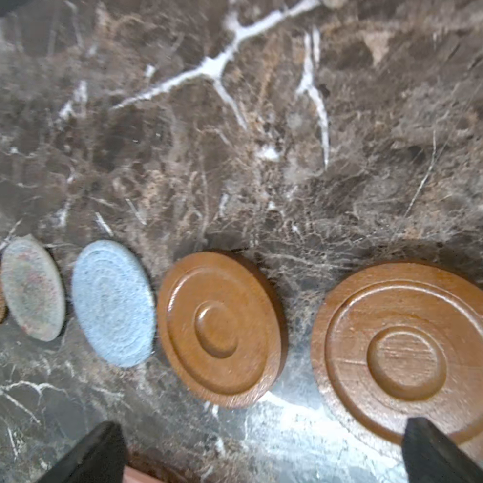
How far to the left or right of where the gripper is pointing is the brown wooden disc at [220, 315] in centimeters? Use signs: + is left.
2.9

if the hand moves 20 centimetres straight ahead, does it still fall short of the brown wooden disc at [220, 315]
(Y/N)
N

